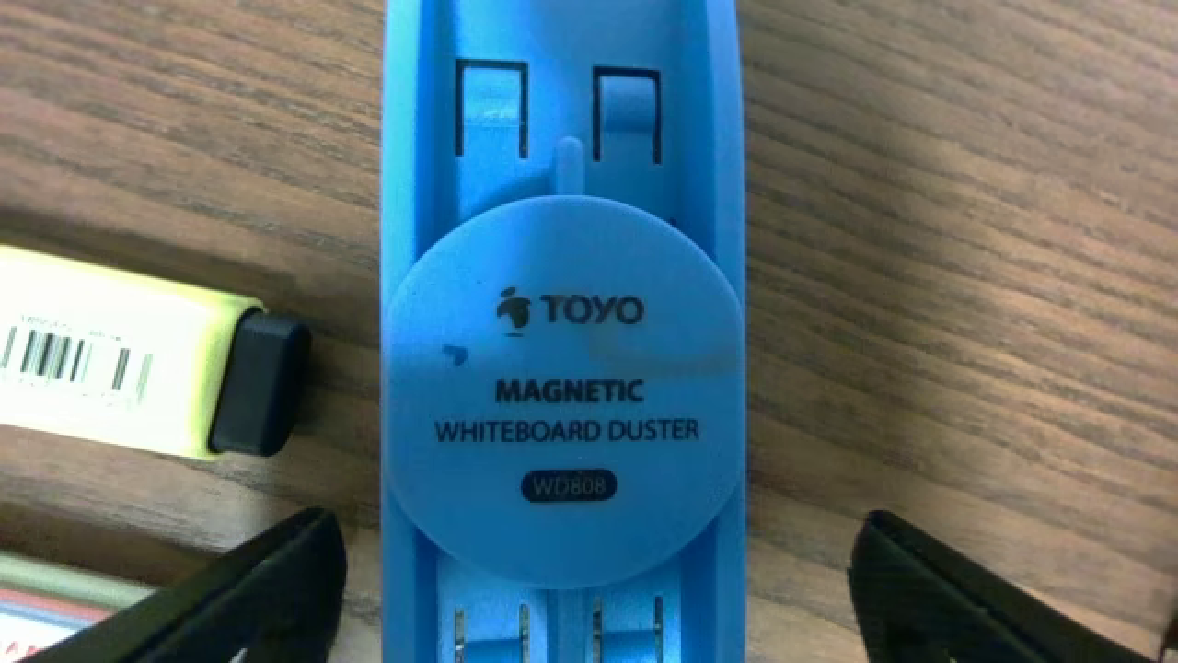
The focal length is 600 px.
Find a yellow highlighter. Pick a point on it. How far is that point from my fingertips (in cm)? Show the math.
Where the fingertips would meet: at (588, 544), depth ≈ 9.5 cm
Yellow highlighter: at (153, 365), depth ≈ 8.6 cm
Forward = object depth − fingertip depth = 8.6 − 9.5 = -0.9 cm
Right of the fingertips ≈ -6.3 cm
Down from the fingertips ≈ -2.9 cm
Distance = √(forward² + right² + down²) = √((-0.9)² + (-6.3)² + (-2.9)²) = 7.0 cm
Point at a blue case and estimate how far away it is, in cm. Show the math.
Pixel: (562, 157)
Opposite edges: (383, 331), (742, 331)
Size in pixels = 742 − 383 = 359 px
True size ≈ 4.7 cm
Distance from the camera = focal length × true size / size in pixels = 600 × 4.7 / 359 = 7.9 cm
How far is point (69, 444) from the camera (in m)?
0.098
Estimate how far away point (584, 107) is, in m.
0.089
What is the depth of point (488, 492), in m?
0.077
